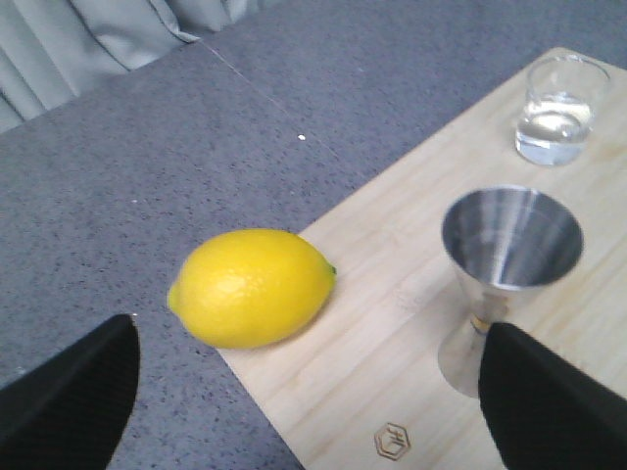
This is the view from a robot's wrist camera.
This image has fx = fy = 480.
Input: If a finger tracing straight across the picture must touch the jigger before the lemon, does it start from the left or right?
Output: right
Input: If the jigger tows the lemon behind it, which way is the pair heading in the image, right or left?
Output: right
